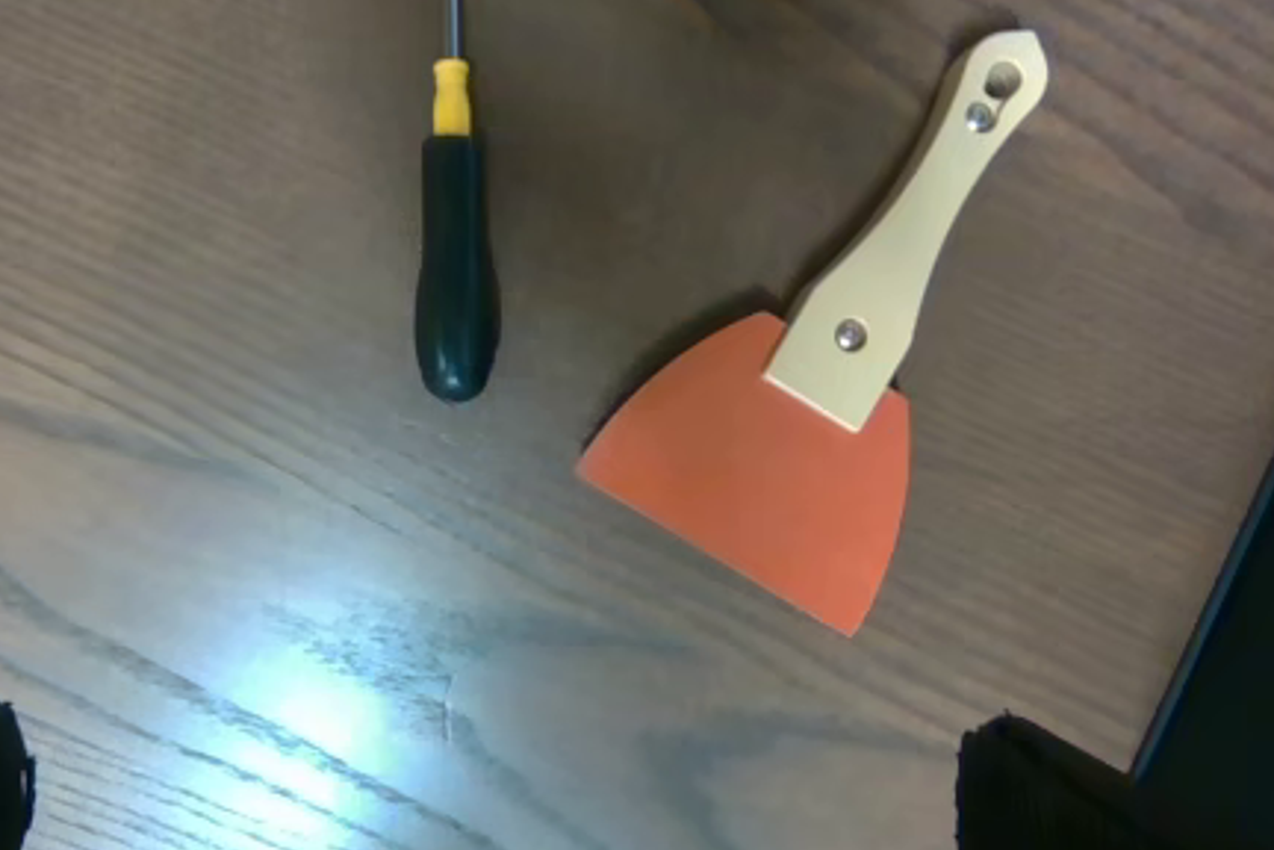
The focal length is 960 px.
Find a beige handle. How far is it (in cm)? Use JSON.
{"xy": [836, 361], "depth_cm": 28.1}
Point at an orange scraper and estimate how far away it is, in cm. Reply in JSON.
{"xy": [750, 450], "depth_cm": 28.2}
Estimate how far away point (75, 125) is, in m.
0.29
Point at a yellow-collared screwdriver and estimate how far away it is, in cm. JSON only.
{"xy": [455, 299], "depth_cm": 27.4}
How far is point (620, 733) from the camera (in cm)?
29.9
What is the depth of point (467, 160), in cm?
27.8
